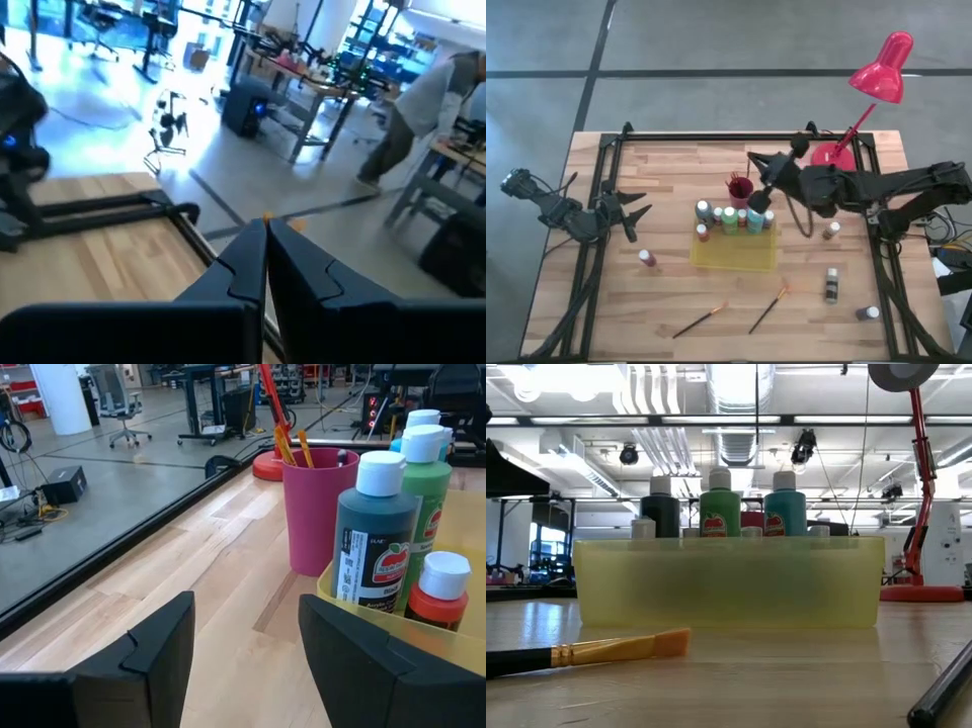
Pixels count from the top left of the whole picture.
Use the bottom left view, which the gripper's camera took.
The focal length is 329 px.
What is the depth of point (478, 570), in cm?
35.3
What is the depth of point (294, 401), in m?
4.314
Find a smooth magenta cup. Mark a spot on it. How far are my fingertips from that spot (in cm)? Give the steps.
Where the fingertips would meet: at (248, 606), depth ~ 11.0 cm
Smooth magenta cup: at (318, 508), depth ~ 32.5 cm
Ahead = object depth - fingertip depth = 32.5 - 11.0 = 21.5 cm
Right of the fingertips ~ 9.0 cm
Down from the fingertips ~ -6.0 cm
Distance = sqrt(ahead**2 + right**2 + down**2) = sqrt(21.5**2 + 9.0**2 + (-6.0)**2) = 24.1 cm
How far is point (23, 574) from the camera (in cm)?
186.8
